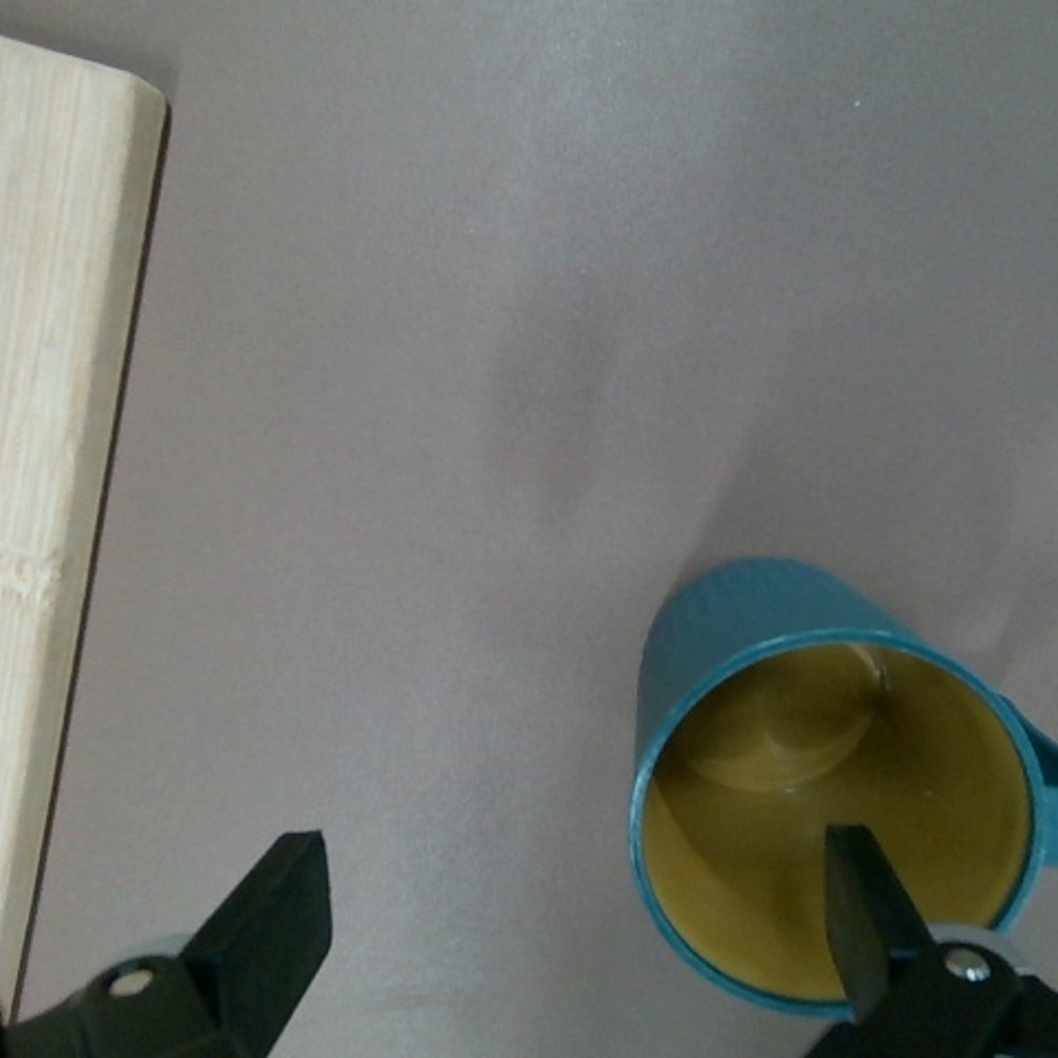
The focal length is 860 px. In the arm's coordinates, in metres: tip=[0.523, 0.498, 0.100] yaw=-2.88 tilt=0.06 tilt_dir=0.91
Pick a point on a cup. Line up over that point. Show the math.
Cup: at (796, 715)
Where the gripper would land: (609, 680)
Gap right in the image ≈ 0.057 m
Gap up in the image ≈ -0.011 m
Image right, in the arm's axes = (cos(yaw), sin(yaw)) = (cos(-2.88), sin(-2.88)) = (-0.966, -0.259)
Image up, in the arm's axes = (-sin(yaw), cos(yaw)) = (0.259, -0.966)
Move = gap right × image right + gap up × image up = 0.057 × (-0.966, -0.259) + (-0.011) × (0.259, -0.966) = (-0.058, -0.004) m
Target = tip + move = (0.523, 0.498) + (-0.058, -0.004) = (0.465, 0.494) m
Distance to move = √((-0.058)² + (-0.004)²) = 0.058 m
Lined up already (within 0.02 m)? 0.058 ≥ 0.02, so no
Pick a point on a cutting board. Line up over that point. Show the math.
Cutting board: at (42, 142)
Where the gripper would land: (609, 680)
Gap right in the image ≈ -0.143 m
Gap up in the image ≈ 0.153 m
Image right, in the arm's axes = (cos(yaw), sin(yaw)) = (cos(-2.88), sin(-2.88)) = (-0.966, -0.259)
Image up, in the arm's axes = (-sin(yaw), cos(yaw)) = (0.259, -0.966)
Move = gap right × image right + gap up × image up = -0.143 × (-0.966, -0.259) + 0.153 × (0.259, -0.966) = (0.178, -0.111) m
Target = tip + move = (0.523, 0.498) + (0.178, -0.111) = (0.701, 0.387) m
Distance to move = √(0.178² + (-0.111)²) = 0.210 m
Lined up already (within 0.02 m)? 0.210 ≥ 0.02, so no
